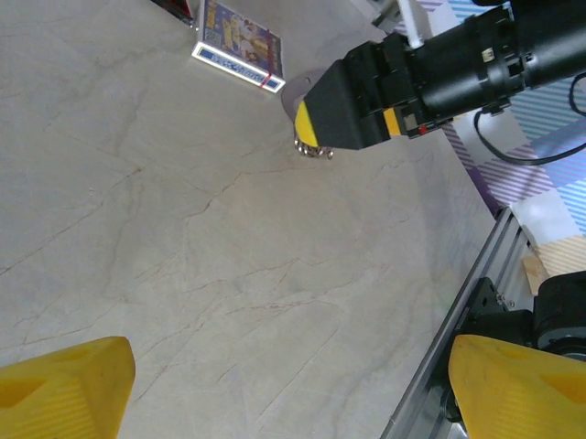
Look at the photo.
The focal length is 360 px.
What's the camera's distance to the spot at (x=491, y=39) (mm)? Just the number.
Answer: 211
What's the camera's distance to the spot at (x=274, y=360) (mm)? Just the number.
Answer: 262
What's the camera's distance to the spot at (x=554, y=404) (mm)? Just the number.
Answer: 60
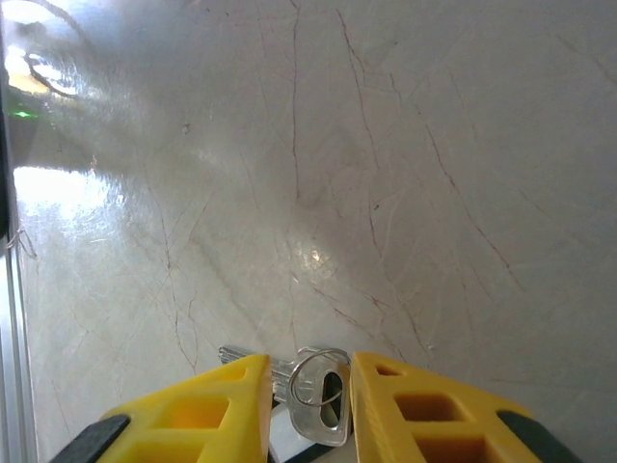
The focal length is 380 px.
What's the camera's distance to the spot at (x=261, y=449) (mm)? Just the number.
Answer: 80
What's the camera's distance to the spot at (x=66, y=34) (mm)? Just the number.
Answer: 212
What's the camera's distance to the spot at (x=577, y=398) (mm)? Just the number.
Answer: 74
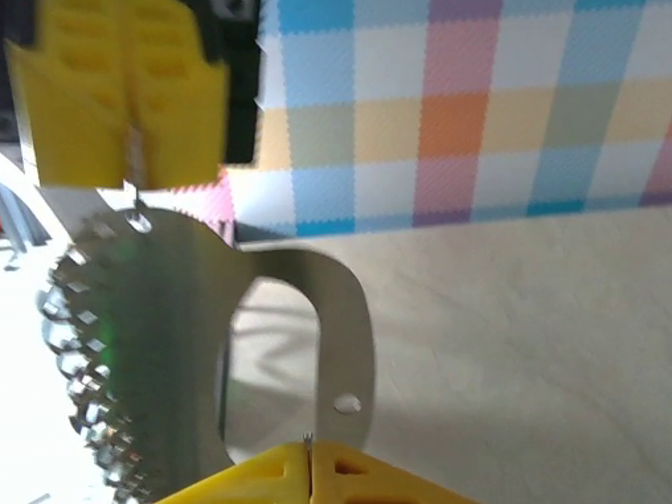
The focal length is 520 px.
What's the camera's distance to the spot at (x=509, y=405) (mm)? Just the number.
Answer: 482
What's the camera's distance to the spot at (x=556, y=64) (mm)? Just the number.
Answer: 678
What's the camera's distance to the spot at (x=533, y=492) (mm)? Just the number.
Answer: 413
